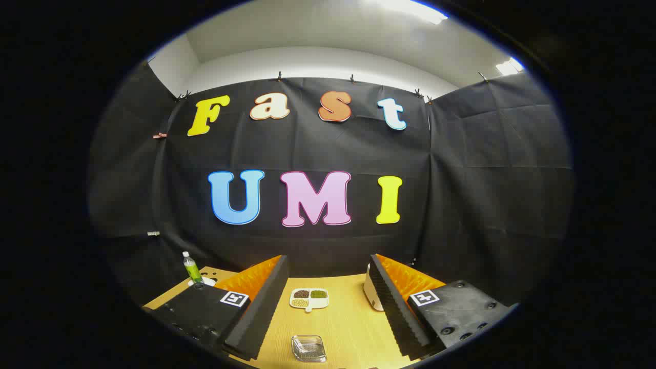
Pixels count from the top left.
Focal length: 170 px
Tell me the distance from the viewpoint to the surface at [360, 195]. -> 82.6 cm.
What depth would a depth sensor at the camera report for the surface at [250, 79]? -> 75.6 cm.
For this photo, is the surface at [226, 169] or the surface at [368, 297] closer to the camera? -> The surface at [368, 297].
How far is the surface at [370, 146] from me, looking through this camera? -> 83.1 cm.
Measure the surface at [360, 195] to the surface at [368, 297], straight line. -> 54.4 cm.
